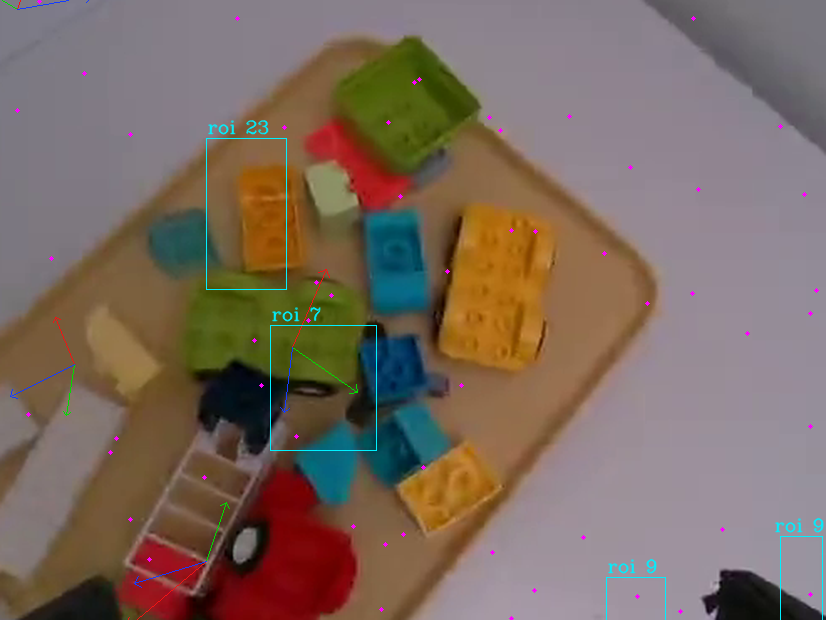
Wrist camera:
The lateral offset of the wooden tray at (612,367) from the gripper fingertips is 0.117 m to the right.
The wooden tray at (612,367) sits 0.396 m from the camera.
